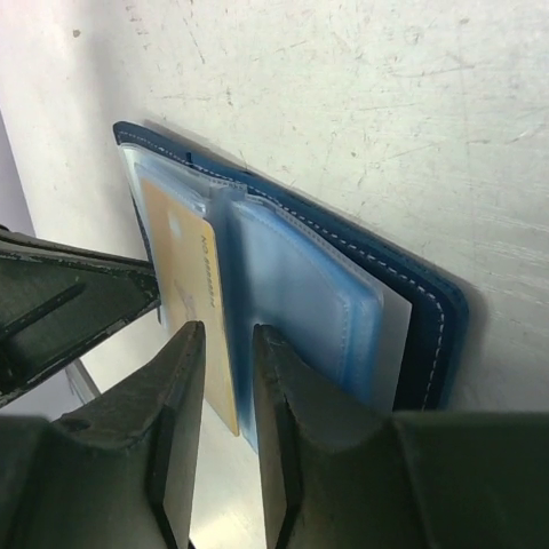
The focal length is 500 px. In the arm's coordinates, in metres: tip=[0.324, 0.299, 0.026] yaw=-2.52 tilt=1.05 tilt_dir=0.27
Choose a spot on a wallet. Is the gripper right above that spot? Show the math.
Wallet: at (310, 277)
Going straight down, the gripper lands at: (247, 326)
Offset right in the image ~ 0.027 m
Offset up in the image ~ 0.033 m
Image right, in the arm's axes = (cos(yaw), sin(yaw)) = (cos(-2.52), sin(-2.52)) = (-0.813, -0.582)
Image up, in the arm's axes = (-sin(yaw), cos(yaw)) = (0.582, -0.813)
Move = offset right * image right + offset up * image up = 0.027 * (-0.813, -0.582) + 0.033 * (0.582, -0.813) = (-0.003, -0.043) m
Target = tip + move = (0.324, 0.299) + (-0.003, -0.043) = (0.321, 0.256) m
Distance to move = sqrt((-0.003)**2 + (-0.043)**2) = 0.043 m
Lined up (within 0.02 m)? 0.043 >= 0.02, so no
